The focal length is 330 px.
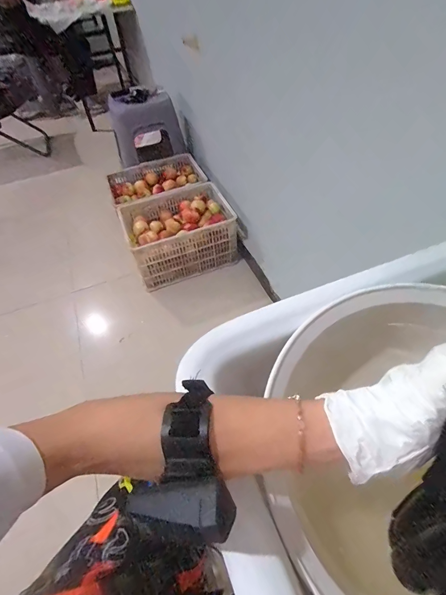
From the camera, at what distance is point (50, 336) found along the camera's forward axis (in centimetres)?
159.2

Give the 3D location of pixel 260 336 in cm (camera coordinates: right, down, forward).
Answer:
(4.3, 4.5, 36.8)

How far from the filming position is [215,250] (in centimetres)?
147.9

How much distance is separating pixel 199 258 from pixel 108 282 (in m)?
0.46

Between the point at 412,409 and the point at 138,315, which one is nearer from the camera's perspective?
the point at 412,409

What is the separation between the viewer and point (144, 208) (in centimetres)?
151.8

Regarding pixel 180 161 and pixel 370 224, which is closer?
pixel 370 224

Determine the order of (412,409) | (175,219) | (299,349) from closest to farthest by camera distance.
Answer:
1. (412,409)
2. (299,349)
3. (175,219)

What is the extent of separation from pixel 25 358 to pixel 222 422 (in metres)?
1.67

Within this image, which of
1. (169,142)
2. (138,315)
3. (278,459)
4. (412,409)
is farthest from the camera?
(169,142)

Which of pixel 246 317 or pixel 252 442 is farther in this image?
pixel 246 317

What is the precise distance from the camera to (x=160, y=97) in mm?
1622

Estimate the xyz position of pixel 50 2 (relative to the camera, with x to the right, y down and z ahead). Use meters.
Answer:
(-0.970, -1.663, 1.834)

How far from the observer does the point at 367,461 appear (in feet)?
0.72

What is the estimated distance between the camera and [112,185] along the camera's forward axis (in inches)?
64.03

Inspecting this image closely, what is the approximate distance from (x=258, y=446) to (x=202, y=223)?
1293 mm

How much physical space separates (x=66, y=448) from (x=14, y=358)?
1621 millimetres

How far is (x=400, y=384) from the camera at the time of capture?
21.8cm

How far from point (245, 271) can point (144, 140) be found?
1.02 metres

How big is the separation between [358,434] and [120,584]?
376mm

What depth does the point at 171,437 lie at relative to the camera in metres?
0.24

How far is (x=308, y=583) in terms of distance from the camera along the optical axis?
25.6 centimetres

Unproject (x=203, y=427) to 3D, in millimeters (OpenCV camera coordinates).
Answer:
(-14, 95, 239)
